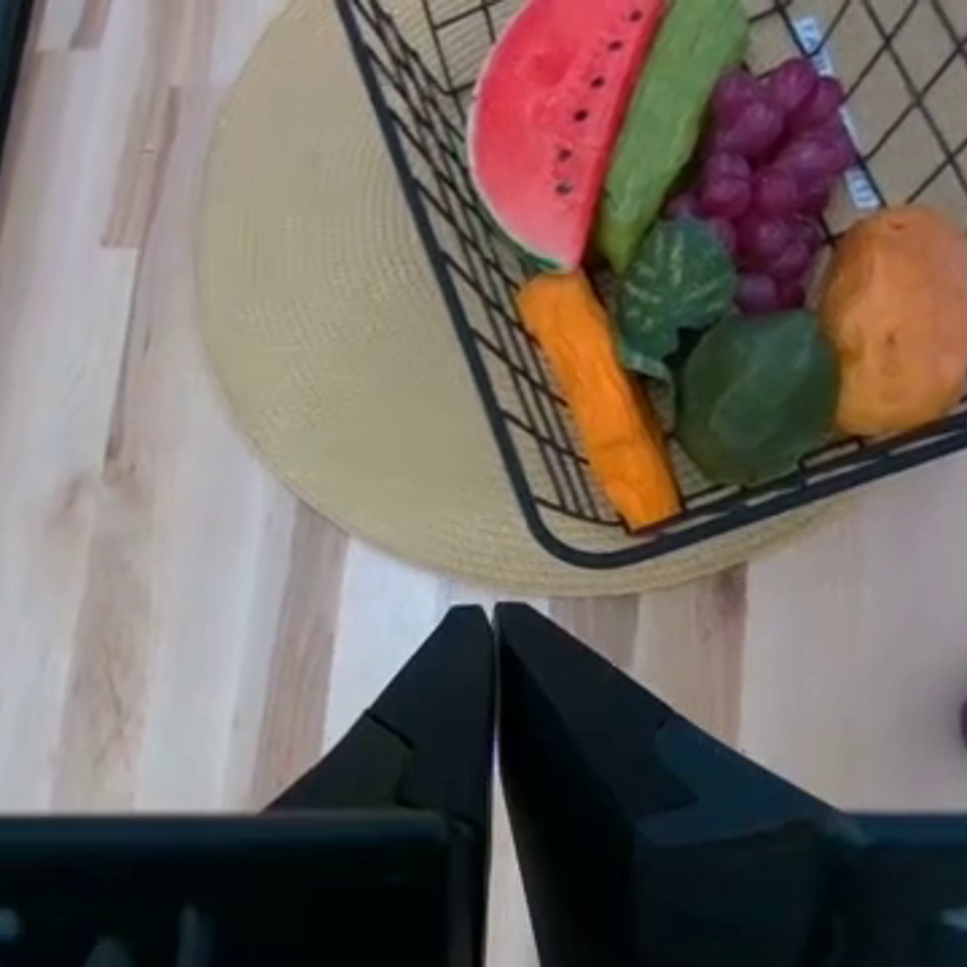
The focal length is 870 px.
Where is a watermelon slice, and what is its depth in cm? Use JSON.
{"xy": [562, 68], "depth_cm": 36.3}
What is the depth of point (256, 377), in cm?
42.3
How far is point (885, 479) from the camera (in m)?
0.359
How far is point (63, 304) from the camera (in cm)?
45.6
